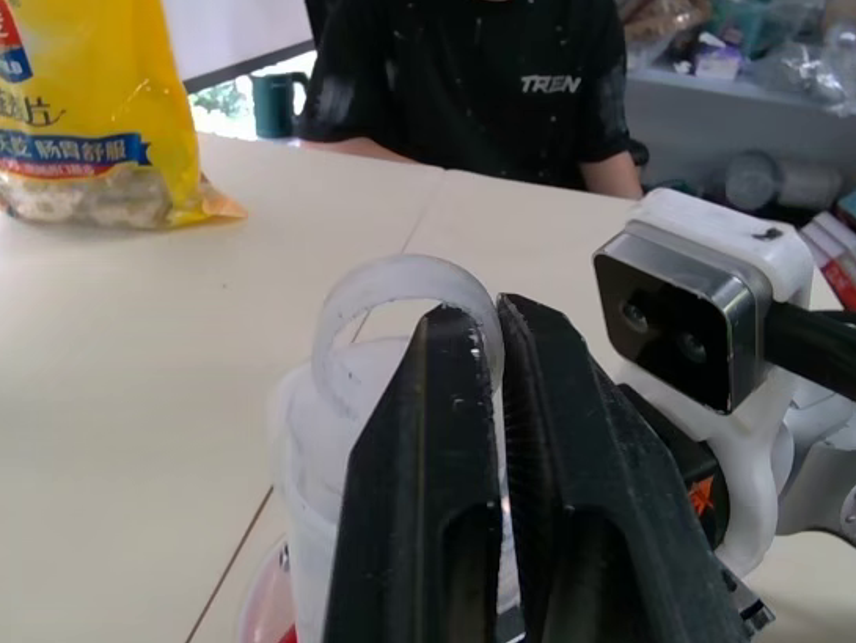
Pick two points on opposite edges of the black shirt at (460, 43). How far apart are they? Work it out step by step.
True size ≈ 44.6 cm
Edges: (329, 21), (623, 72)
Size in pixels = √((623 − 329)² + (72 − 21)²) = 298 px
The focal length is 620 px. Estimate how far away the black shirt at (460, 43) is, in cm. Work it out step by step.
Depth = focal length × true size / size in pixels = 620 × 44.6 / 298 = 92.8 cm
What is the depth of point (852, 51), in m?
1.285
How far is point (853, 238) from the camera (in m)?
1.305
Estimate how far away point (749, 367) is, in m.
0.146
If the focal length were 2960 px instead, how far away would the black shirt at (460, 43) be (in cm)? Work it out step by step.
Depth = focal length × true size / size in pixels = 2960 × 44.6 / 298 = 443.0 cm
